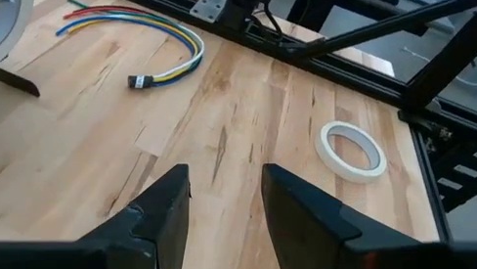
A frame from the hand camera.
**Question:** Sorting the image centre and the white tape roll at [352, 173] by x ascending, which comes first, the object or the centre?
**Answer:** the centre

**Question:** Nudging the white tape roll sideways with fingers on its left side in the camera's view: away from the gripper or toward the gripper?
**Answer:** away from the gripper

